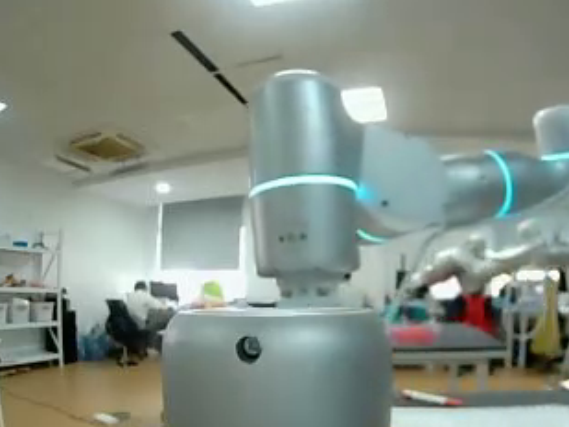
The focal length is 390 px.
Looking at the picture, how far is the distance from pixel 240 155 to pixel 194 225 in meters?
1.553

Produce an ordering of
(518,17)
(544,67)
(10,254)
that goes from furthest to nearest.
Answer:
1. (10,254)
2. (544,67)
3. (518,17)

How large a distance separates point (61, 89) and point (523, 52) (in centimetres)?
360.7

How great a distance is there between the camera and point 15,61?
2.284 metres

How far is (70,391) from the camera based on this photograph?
297.4 centimetres

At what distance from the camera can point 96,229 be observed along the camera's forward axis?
5180 millimetres

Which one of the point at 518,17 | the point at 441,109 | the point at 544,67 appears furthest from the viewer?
the point at 441,109

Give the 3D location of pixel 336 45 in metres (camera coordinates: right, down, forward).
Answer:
(0.354, -1.199, 2.560)

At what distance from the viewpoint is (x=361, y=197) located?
0.361 meters

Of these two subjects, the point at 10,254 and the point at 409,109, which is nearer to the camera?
the point at 409,109

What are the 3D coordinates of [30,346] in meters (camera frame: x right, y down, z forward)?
(-3.175, 1.533, 3.884)

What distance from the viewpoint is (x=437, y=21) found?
2.183 m

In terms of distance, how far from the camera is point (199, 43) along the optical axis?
249.6cm

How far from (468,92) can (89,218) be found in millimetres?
4957

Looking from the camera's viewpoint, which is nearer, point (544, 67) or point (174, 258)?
point (544, 67)

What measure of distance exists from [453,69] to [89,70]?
279.2cm

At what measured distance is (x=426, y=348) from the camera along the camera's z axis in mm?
1536

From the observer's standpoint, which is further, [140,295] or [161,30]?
[140,295]

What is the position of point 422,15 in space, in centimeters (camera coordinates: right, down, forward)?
(85.9, -129.3, 215.6)

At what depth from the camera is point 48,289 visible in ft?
13.327

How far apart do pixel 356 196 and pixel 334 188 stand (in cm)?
3.5

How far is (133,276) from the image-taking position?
5.558 metres

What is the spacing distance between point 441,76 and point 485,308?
2.548 meters
